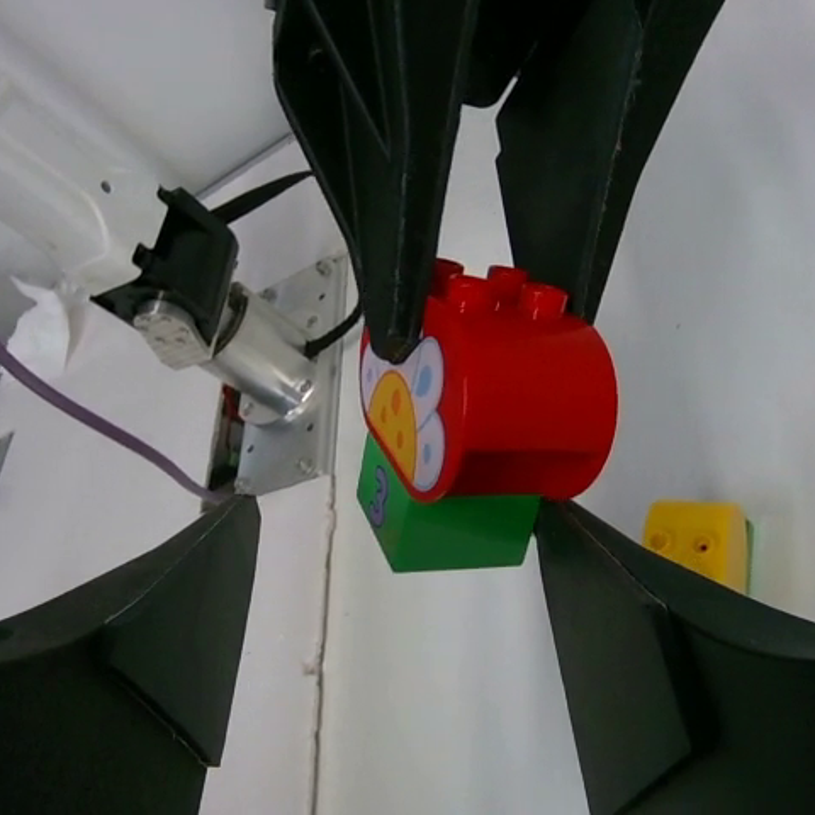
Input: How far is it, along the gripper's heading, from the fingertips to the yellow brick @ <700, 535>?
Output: 2 in.
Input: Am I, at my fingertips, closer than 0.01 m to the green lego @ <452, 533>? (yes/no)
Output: No.
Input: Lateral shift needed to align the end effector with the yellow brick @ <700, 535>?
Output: Right 5 in.
